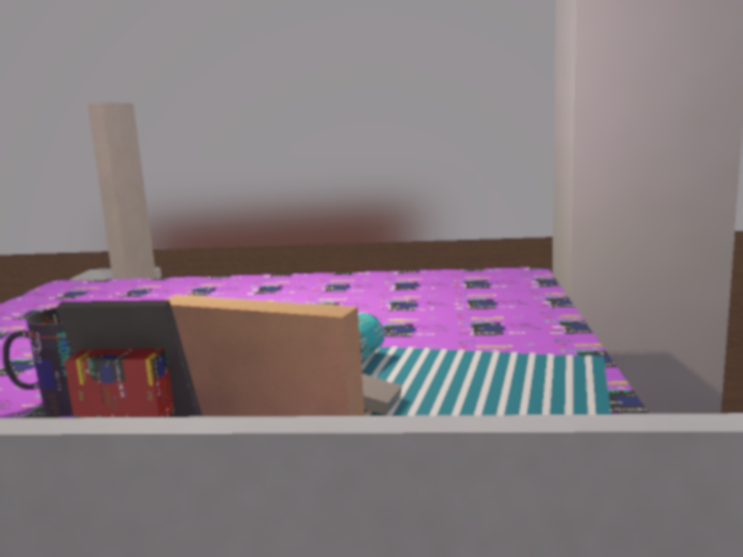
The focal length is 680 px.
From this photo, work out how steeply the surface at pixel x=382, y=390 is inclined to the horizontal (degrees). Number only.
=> 11
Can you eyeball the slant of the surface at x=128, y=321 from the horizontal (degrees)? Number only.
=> 73
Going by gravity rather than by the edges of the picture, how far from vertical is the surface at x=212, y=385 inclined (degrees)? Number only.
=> 0
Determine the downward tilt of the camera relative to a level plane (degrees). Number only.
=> 14
